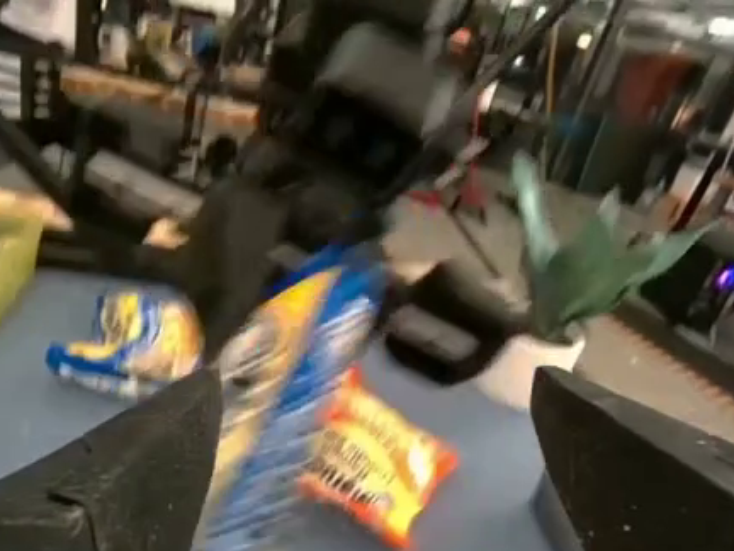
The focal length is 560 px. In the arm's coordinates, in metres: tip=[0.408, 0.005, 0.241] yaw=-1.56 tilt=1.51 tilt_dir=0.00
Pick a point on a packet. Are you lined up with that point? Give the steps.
Packet: pixel (293, 383)
Going straight down, the gripper lands: below the picture
Offset right in the picture ≈ -0.019 m
Offset up in the picture ≈ 0.013 m
Picture right, in the arm's axes = (cos(yaw), sin(yaw)) = (cos(-1.56), sin(-1.56)) = (0.011, -1.000)
Picture up, in the arm's axes = (-sin(yaw), cos(yaw)) = (1.000, 0.011)
Move = offset right * picture right + offset up * picture up = -0.019 * (0.011, -1.000) + 0.013 * (1.000, 0.011) = (0.013, 0.019) m
New position = tip + move = (0.408, 0.005) + (0.013, 0.019) = (0.421, 0.024) m
Distance to move = sqrt(0.013^2 + 0.019^2) = 0.023 m
Lined up (within 0.02 m)? 0.023 >= 0.02, so no
